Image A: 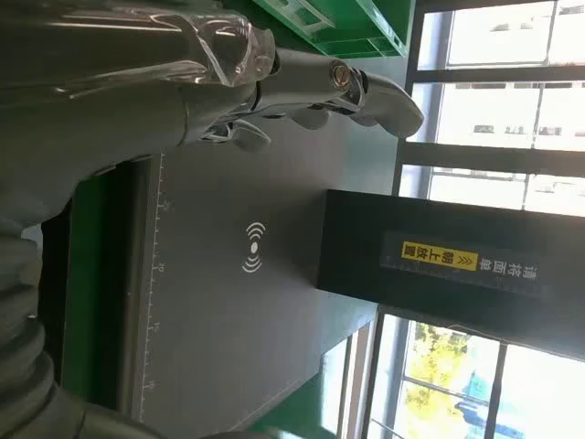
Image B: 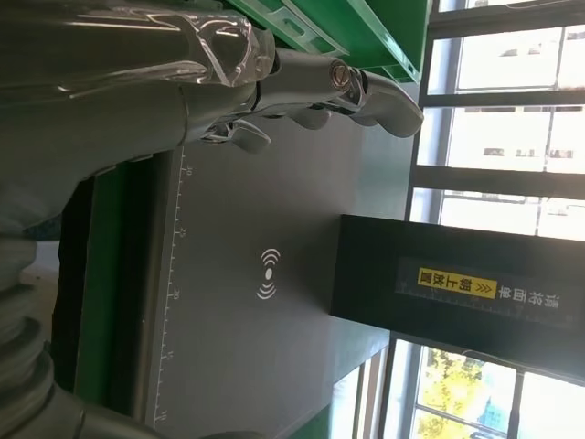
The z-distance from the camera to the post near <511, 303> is 39.3 centimeters.
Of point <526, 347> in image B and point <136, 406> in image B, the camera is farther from point <526, 347> in image B.
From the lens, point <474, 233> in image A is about 41.8 centimeters away.
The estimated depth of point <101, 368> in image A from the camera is 28.5 centimeters.
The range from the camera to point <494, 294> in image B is 40.3 centimeters.
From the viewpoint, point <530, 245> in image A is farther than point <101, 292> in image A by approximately 10.7 centimeters.
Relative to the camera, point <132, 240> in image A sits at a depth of 27.3 centimeters.
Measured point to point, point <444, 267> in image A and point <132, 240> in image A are 32.4 centimeters apart.
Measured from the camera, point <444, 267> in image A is 43.3 centimeters away.
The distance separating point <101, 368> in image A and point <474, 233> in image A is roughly 37.1 centimeters.
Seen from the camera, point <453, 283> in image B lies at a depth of 42.6 centimeters.
